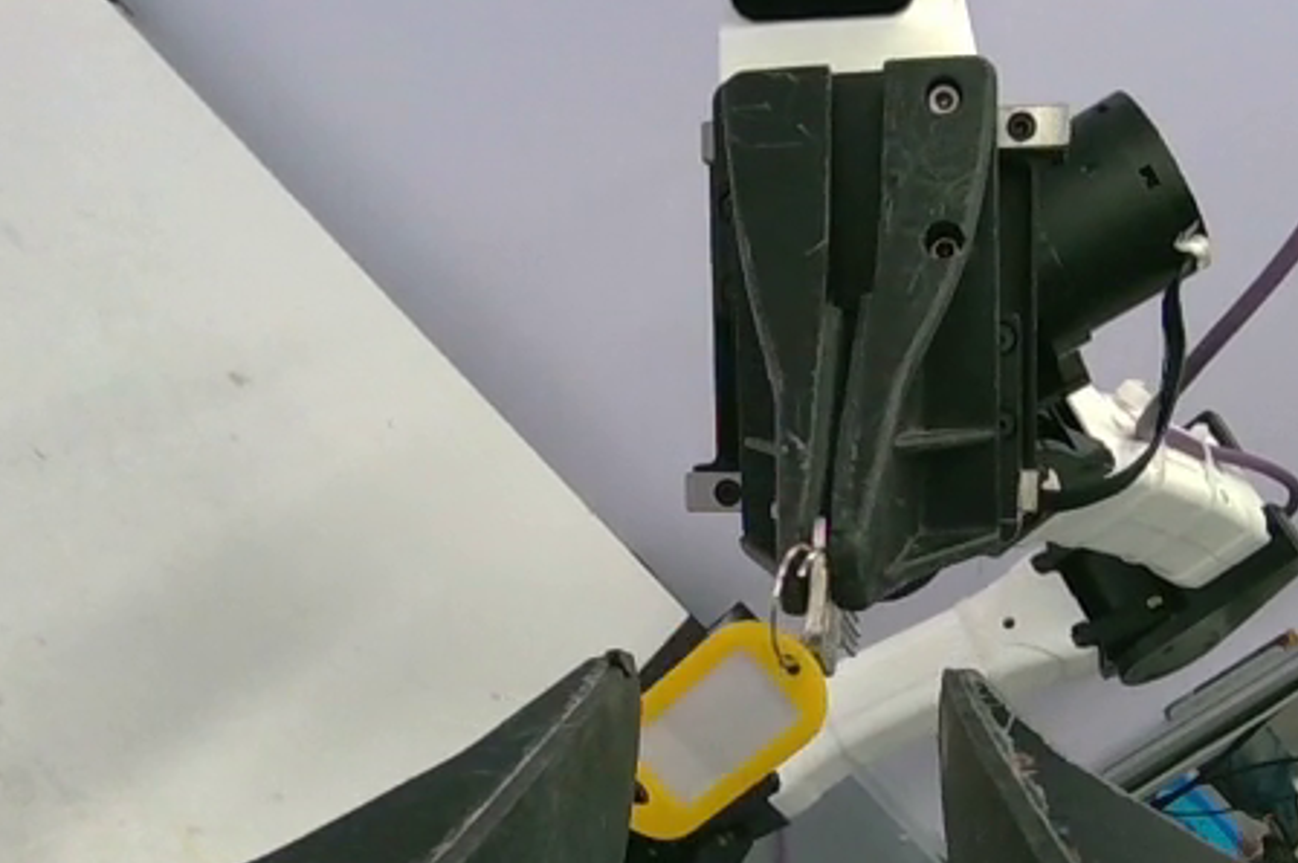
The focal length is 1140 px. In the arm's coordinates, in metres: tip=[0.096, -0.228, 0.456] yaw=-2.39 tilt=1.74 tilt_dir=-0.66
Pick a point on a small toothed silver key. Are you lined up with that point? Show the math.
Small toothed silver key: pixel (824, 598)
Spot straight below the gripper: below the picture
Gap right in the picture ≈ 0.007 m
Gap up in the picture ≈ 0.024 m
Picture right, in the arm's axes = (cos(yaw), sin(yaw)) = (cos(-2.39), sin(-2.39)) = (-0.731, -0.683)
Picture up, in the arm's axes = (-sin(yaw), cos(yaw)) = (0.683, -0.731)
Move = gap right * picture right + gap up * picture up = 0.007 * (-0.731, -0.683) + 0.024 * (0.683, -0.731) = (0.011, -0.022) m
Goal = tip + move = (0.096, -0.228) + (0.011, -0.022) = (0.107, -0.250) m
Length of the move = sqrt(0.011^2 + (-0.022)^2) = 0.025 m
Lined up (within 0.02 m)? 0.025 >= 0.02, so no
